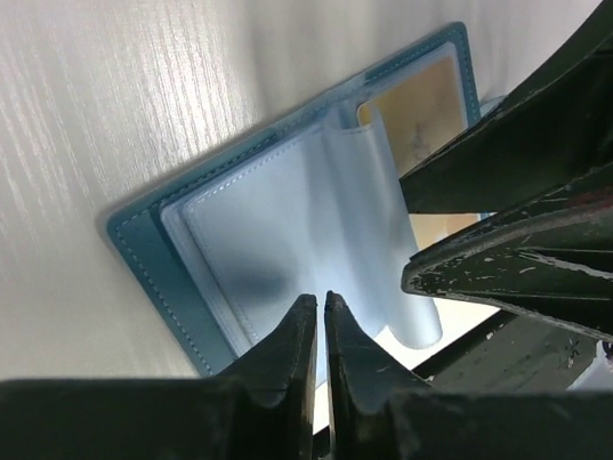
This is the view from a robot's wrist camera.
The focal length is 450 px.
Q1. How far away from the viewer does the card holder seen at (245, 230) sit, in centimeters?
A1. ~14.1 centimeters.

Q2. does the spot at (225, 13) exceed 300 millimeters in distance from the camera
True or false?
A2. False.

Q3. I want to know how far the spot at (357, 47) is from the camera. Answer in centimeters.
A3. ~15.7 centimeters.

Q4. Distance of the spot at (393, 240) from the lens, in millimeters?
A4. ~150 millimeters.

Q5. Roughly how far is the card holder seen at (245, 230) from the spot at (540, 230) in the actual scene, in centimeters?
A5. ~8.4 centimeters.

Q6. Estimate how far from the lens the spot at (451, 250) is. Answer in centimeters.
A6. ~12.6 centimeters.

